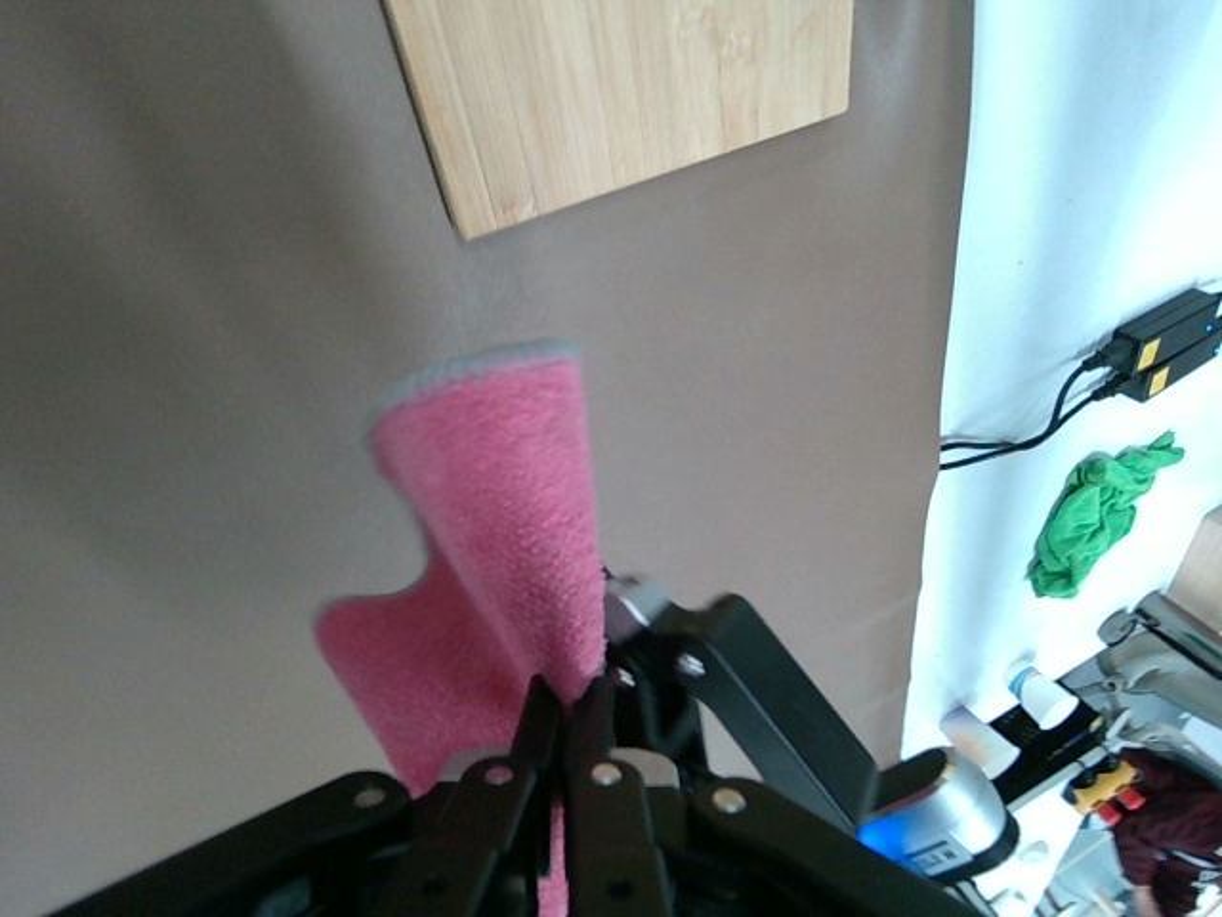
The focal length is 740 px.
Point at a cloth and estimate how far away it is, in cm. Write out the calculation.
Pixel: (1093, 516)
Edges: (1035, 593), (1137, 450)
Size in the image = √((1137 − 1035)² + (593 − 450)²) = 176 px
True size ≈ 21.7 cm
Depth = focal length × true size ÷ size in the image = 740 × 21.7 ÷ 176 = 91.2 cm
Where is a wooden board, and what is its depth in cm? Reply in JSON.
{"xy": [554, 104], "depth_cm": 35.7}
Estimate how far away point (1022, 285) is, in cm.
61.4
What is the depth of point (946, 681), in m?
1.031
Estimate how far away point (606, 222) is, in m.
0.413
